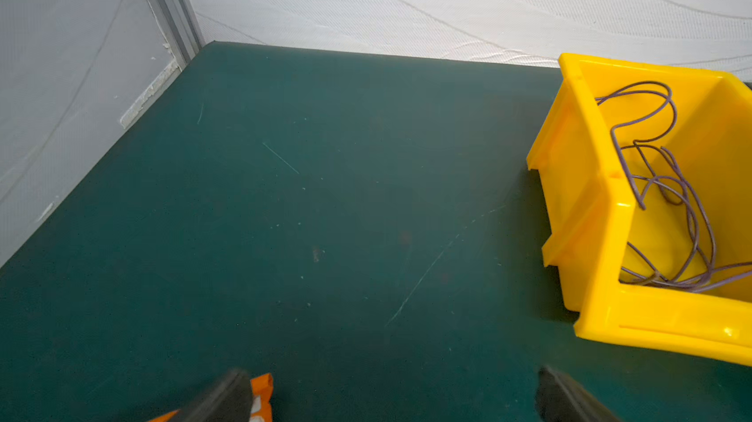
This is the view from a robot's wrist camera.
Which way must you shift to be aligned with the yellow bin at pixel 705,324: left or right? Answer: right
How far from the camera would you say the yellow bin at pixel 705,324 is? Answer: 14.2 cm
